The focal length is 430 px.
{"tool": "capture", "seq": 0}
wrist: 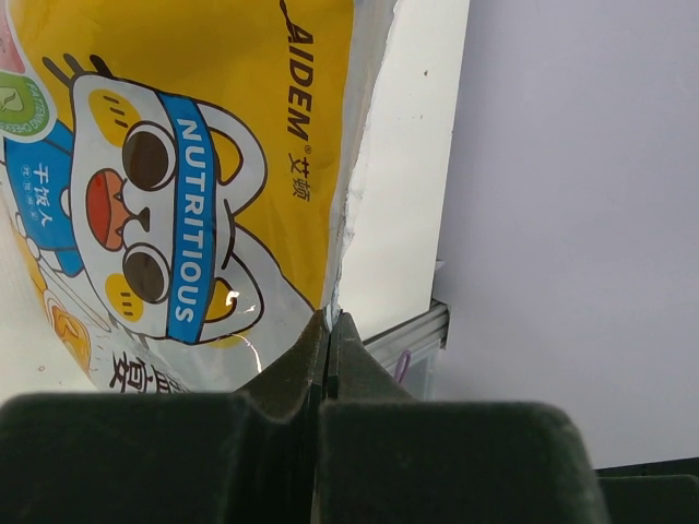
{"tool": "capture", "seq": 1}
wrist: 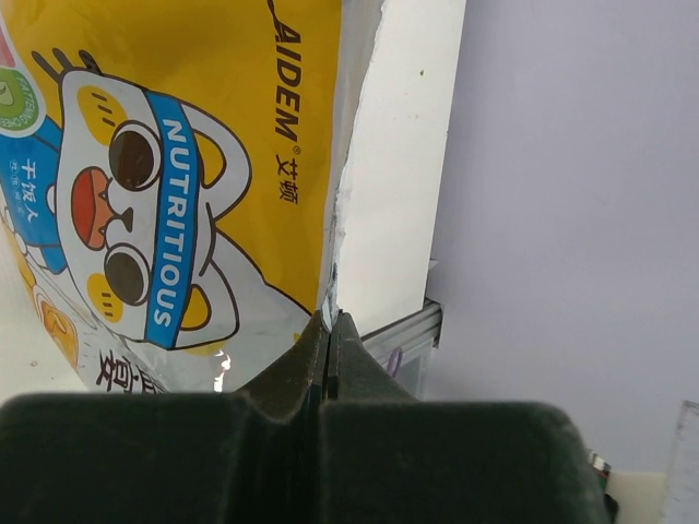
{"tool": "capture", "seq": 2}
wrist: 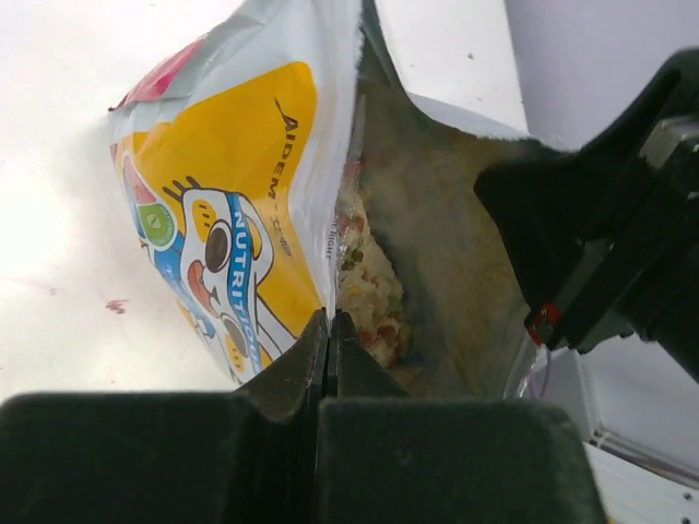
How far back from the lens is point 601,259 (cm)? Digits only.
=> 13.0
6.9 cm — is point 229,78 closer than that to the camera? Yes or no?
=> No
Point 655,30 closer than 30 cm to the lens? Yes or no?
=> No
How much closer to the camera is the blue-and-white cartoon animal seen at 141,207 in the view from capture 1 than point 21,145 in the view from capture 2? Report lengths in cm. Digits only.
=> 16.7
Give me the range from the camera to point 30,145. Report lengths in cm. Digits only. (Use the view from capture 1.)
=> 18.1
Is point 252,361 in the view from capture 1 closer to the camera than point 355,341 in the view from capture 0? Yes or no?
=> No
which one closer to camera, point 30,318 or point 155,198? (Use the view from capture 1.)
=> point 155,198
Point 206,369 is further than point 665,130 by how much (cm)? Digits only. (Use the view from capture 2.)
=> 31.7
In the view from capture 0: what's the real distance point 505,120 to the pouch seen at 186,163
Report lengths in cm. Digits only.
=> 56.2
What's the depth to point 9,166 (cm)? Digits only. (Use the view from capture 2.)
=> 33.5
